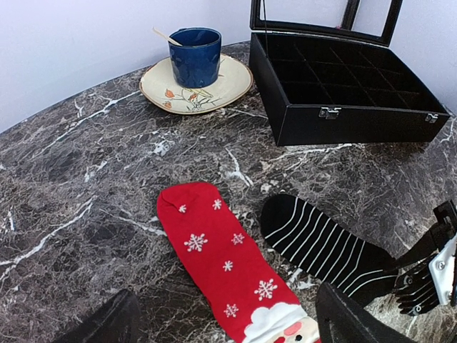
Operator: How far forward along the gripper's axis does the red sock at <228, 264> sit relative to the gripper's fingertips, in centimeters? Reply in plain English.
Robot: The remaining forward travel before the fingers are even with the red sock at <228, 264> is 12.3 centimeters.
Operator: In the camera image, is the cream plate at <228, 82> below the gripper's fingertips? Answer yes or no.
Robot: No.
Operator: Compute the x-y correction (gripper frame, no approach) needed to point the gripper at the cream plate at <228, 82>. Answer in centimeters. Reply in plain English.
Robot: Aligning the claw with the cream plate at <228, 82> in the gripper frame takes 0.9 centimeters right and 6.1 centimeters up.
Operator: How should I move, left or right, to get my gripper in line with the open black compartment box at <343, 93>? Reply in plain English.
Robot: To reach the open black compartment box at <343, 93>, the hand has to go right.
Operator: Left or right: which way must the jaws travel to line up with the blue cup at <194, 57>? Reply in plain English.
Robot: Relative to my fingers, the blue cup at <194, 57> is on my left.
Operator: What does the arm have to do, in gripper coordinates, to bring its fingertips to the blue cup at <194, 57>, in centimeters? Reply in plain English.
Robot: The TCP reaches the blue cup at <194, 57> after a tool-frame translation of 4.7 centimeters left, 10.5 centimeters up and 34.0 centimeters forward.
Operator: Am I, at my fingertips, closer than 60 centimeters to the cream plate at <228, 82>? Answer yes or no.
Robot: yes
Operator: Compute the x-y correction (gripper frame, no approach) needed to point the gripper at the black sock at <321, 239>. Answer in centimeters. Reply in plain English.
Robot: To center the black sock at <321, 239> on the tool axis, the gripper moves 11.4 centimeters right and 9.6 centimeters down.
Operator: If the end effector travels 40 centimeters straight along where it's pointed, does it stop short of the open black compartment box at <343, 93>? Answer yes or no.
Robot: no
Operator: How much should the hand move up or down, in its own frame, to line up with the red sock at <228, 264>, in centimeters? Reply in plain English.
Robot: In the end effector's frame, the vertical correction needed to align with the red sock at <228, 264> is 10.3 centimeters down.
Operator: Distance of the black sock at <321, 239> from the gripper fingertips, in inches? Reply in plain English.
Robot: Measured from the fingertips, the black sock at <321, 239> is 8.3 inches away.
